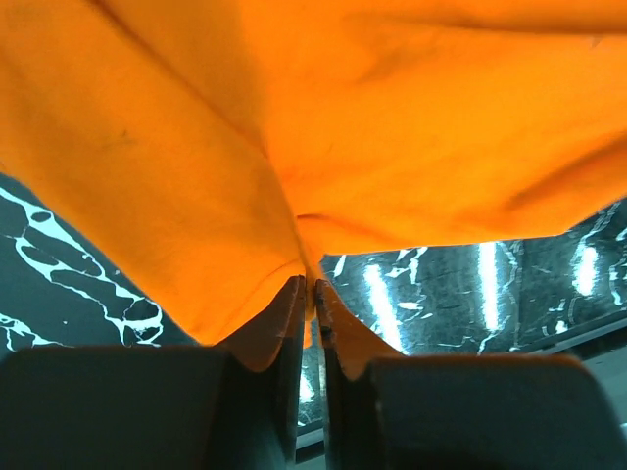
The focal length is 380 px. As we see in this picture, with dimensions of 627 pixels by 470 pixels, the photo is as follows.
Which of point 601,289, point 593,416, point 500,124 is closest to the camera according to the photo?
point 593,416

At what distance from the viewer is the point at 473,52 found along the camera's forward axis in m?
0.14

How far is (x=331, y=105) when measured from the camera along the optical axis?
14.9cm

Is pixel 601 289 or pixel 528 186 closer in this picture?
pixel 528 186

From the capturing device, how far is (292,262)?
17.4 centimetres

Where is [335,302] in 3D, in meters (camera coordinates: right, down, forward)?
(0.006, 0.020, 0.119)

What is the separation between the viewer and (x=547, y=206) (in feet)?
0.60

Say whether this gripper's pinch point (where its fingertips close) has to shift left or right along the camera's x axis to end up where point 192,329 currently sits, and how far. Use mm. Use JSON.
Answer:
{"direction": "left", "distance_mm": 56}

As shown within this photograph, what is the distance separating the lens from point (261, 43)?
135mm

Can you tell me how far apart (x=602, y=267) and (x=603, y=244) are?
20 millimetres

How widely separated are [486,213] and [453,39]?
0.08 metres

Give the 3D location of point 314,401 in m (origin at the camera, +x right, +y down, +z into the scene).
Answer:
(0.000, 0.108, 0.252)

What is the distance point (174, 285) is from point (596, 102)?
7.78 inches

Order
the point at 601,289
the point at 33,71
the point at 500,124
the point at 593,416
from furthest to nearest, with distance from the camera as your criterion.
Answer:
the point at 601,289 > the point at 500,124 > the point at 33,71 > the point at 593,416

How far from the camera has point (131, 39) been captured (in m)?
0.13

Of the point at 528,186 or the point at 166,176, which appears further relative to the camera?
the point at 528,186

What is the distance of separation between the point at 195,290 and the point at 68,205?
0.06 meters

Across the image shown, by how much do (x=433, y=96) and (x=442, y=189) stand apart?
4.3 cm

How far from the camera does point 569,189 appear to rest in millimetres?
180

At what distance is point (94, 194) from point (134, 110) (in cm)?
3.7

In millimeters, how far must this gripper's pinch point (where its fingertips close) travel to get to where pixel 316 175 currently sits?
48

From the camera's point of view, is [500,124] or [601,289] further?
[601,289]

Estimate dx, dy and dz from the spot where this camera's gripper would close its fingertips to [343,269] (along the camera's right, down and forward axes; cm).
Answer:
(1.7, -0.3, 4.9)

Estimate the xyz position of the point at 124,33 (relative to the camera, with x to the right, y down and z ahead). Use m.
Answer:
(-0.064, -0.069, 0.128)

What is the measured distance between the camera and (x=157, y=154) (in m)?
0.15

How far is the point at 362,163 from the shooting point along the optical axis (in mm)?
162

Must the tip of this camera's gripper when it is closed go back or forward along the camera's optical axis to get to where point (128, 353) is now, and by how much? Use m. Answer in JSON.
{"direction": "back", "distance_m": 0.115}
